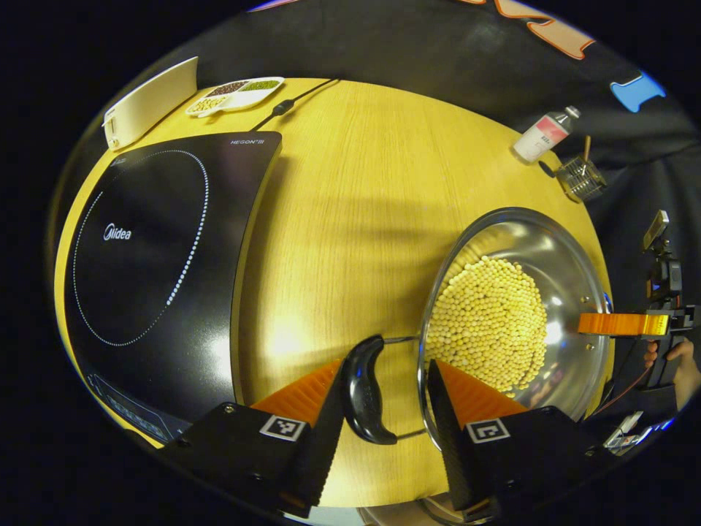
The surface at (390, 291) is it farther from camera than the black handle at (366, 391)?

yes

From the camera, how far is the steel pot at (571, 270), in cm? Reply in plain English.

From the viewpoint of this photo, the steel pot at (571, 270) is 17.2 centimetres away.

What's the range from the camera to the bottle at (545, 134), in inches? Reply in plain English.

Seen from the camera, the bottle at (545, 134) lies at a depth of 9.2 inches.

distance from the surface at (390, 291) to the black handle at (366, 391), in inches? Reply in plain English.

The real-world distance between the surface at (390, 291) and the black handle at (366, 391) is approximately 4.3 inches.

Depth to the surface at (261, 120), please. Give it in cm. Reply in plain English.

The range from the camera to the surface at (261, 120) is 24.6 centimetres.

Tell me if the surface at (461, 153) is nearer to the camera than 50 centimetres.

yes

